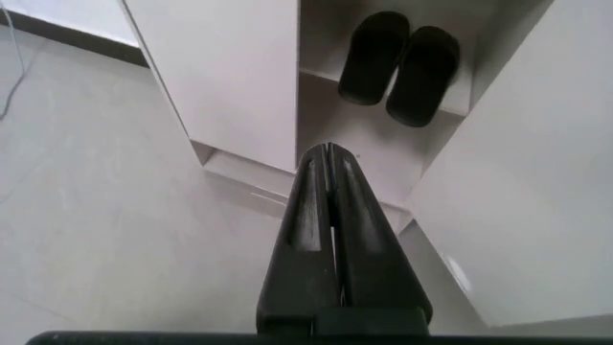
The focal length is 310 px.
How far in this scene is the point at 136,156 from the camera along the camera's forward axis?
3.115ft

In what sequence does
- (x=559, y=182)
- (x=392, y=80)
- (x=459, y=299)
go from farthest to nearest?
(x=459, y=299) > (x=392, y=80) > (x=559, y=182)

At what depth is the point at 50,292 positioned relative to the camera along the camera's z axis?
0.782m

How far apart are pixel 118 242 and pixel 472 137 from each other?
0.871 metres

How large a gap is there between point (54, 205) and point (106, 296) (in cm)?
32.0

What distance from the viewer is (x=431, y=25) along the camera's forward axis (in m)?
0.639

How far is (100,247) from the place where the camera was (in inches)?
32.72

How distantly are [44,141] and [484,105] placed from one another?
1.188 meters

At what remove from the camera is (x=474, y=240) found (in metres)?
0.543

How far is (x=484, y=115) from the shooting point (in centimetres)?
43.3

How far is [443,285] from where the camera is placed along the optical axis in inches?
31.65

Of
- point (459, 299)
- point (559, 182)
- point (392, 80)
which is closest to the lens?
point (559, 182)

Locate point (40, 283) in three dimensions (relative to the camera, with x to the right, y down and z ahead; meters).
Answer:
(-0.671, 0.286, 0.792)

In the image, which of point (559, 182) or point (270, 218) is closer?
point (559, 182)

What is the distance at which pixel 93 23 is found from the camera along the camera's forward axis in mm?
1022

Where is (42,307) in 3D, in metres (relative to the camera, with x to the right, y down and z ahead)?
(-0.647, 0.337, 0.770)

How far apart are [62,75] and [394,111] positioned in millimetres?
1168

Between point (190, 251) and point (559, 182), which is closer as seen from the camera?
point (559, 182)

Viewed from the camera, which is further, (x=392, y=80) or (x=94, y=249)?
(x=94, y=249)

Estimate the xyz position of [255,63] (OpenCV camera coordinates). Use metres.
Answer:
(-0.079, -0.170, 0.500)

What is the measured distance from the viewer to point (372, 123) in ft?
2.682

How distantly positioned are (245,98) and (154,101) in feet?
1.995

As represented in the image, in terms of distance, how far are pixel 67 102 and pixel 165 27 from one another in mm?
793
